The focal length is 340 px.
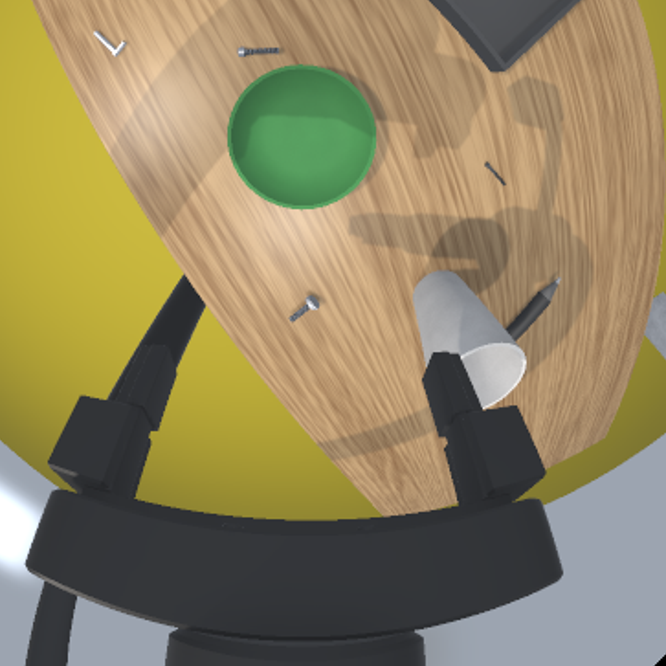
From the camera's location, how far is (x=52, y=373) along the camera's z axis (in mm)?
1501

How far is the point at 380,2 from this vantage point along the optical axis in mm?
150

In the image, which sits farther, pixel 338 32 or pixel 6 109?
pixel 6 109

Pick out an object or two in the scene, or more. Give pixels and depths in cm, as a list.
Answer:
- cup [466, 333]: 21.8 cm
- hex key [109, 44]: 14.5 cm
- bowl [301, 136]: 21.2 cm
- bolt [305, 309]: 30.5 cm
- marker [532, 310]: 31.4 cm

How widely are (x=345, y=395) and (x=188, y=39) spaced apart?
1.283ft

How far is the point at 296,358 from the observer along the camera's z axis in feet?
1.179

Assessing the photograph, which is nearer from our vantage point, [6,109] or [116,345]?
[6,109]

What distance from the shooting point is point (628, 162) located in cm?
22.4

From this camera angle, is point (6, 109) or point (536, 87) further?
point (6, 109)

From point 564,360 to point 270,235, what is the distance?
41.5cm

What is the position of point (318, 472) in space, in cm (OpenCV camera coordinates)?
(-7.2, 89.1, 203.1)

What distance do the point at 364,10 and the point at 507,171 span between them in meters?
0.173

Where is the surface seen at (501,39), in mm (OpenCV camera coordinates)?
(140, -208, 162)

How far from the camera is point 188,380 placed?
1.459m

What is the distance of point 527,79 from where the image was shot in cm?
18.4

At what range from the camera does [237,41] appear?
0.164 meters

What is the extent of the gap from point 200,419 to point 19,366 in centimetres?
130.8

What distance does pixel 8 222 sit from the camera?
2.941 ft
